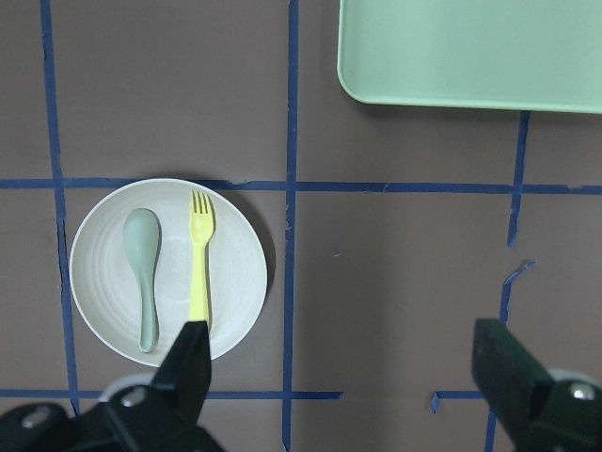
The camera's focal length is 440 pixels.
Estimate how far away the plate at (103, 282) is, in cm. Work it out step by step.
Actual size: about 19.9 cm
Edge pixels: (71, 283), (264, 257)
Size in pixels = sqrt((264 - 71)^2 + (283 - 257)^2) = 195 px
Distance from the camera = focal length * actual size / size in pixels = 440 * 19.9 / 195 = 44.9 cm
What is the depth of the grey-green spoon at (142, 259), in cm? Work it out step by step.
Actual size: about 15.3 cm
Edge pixels: (142, 208), (142, 351)
Size in pixels = 351 - 208 = 143 px
Distance from the camera = focal length * actual size / size in pixels = 440 * 15.3 / 143 = 47.1 cm
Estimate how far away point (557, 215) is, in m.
0.474
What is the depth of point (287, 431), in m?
0.510
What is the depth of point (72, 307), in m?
0.482
